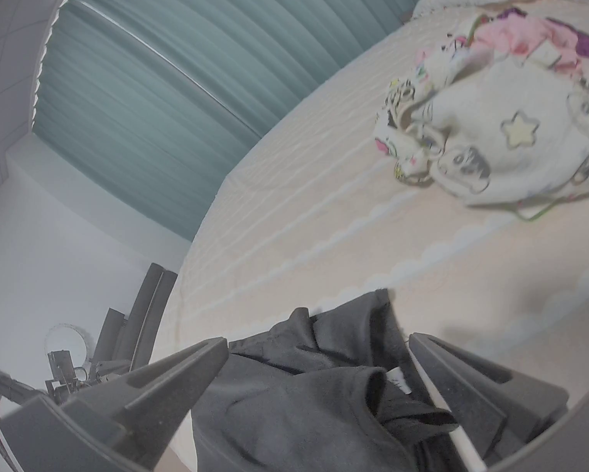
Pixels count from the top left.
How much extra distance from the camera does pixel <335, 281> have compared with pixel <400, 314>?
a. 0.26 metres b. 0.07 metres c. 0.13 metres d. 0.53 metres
b
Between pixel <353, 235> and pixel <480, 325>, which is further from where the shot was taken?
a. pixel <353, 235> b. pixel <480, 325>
a
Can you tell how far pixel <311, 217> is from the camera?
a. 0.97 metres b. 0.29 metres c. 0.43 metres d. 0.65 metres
b
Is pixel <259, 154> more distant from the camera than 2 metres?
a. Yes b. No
b
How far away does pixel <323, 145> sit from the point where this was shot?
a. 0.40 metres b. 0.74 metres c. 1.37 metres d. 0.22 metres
a
